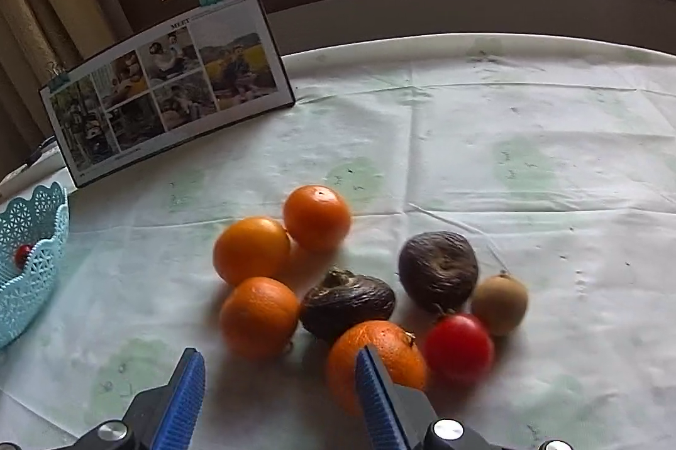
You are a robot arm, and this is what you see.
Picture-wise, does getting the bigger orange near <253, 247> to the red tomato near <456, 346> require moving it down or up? Down
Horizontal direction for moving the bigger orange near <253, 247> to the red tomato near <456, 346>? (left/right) Right
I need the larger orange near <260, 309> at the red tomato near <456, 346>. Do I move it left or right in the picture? Right
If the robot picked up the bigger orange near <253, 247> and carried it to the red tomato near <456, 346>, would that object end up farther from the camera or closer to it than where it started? Closer
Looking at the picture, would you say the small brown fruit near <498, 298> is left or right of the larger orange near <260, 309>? Right
